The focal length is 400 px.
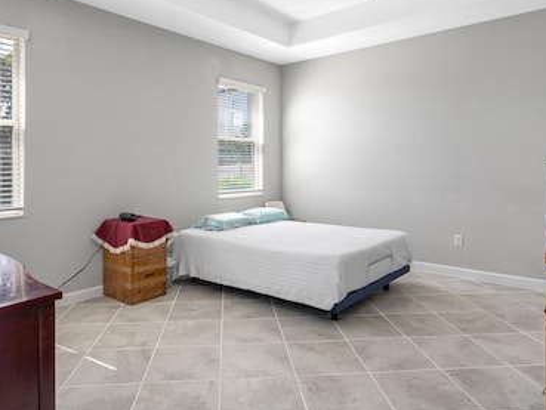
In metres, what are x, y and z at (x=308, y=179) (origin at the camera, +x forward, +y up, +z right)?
(5.44, 0.36, 0.47)

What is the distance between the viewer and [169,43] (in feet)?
13.4

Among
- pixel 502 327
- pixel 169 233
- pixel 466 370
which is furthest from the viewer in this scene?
pixel 169 233

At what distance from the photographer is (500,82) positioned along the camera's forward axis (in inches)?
156

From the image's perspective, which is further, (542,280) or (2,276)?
(542,280)

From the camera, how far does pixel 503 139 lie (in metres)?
3.98

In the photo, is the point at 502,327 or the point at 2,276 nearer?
the point at 2,276

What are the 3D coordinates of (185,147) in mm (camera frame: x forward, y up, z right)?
(4355, 650, -973)

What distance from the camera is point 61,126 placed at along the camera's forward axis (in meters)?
3.30

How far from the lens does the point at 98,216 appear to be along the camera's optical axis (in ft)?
11.9

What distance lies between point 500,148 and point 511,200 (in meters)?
0.51

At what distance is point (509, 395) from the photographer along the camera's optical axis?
7.32 feet

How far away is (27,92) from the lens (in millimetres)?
3063

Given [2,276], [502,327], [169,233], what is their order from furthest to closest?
[169,233] > [502,327] > [2,276]

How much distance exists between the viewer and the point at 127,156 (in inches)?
150

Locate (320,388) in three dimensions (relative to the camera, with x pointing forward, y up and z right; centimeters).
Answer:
(229, -99, 25)

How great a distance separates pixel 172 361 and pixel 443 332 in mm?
1903

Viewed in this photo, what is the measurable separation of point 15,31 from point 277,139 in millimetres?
3413

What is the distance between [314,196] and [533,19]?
9.84ft

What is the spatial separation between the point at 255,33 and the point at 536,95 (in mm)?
2828

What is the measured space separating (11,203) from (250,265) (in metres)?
1.99

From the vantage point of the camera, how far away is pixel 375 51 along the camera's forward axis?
4.69 metres

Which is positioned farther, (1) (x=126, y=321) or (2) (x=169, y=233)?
(2) (x=169, y=233)
